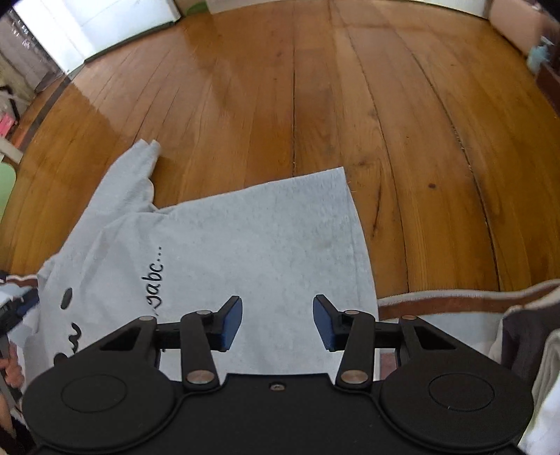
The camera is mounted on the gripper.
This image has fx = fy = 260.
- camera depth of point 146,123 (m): 0.467
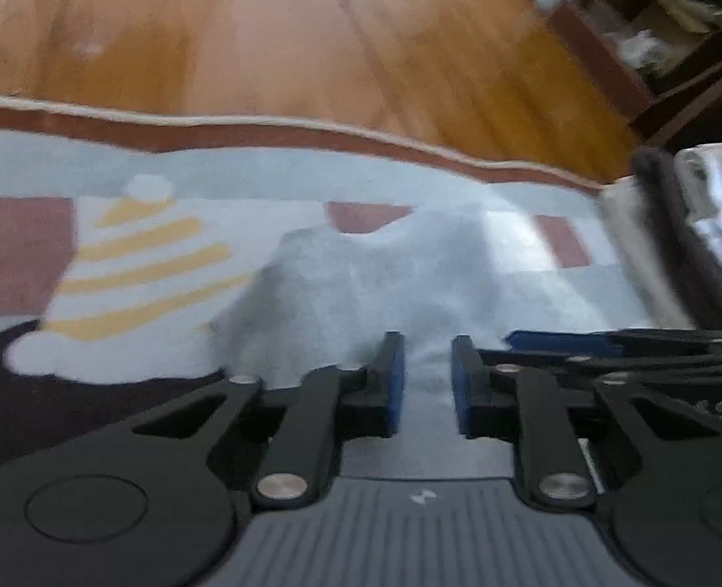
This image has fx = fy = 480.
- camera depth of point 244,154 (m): 0.252
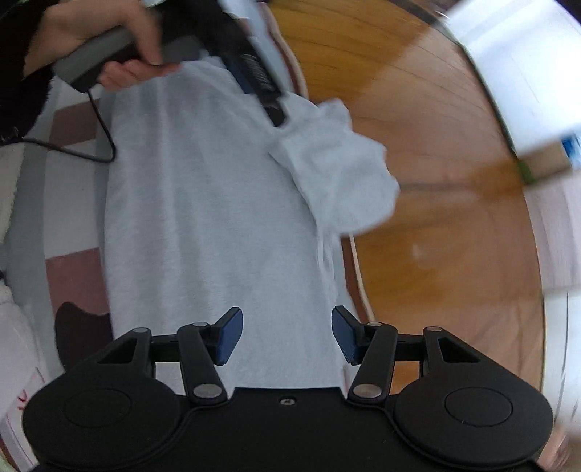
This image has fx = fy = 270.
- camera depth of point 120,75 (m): 0.163
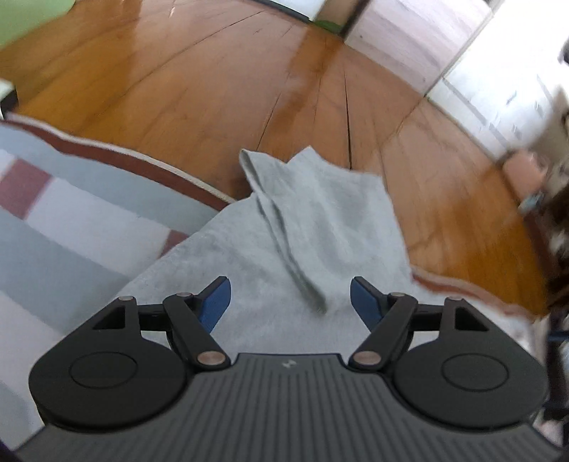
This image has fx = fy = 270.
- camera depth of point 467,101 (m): 0.941
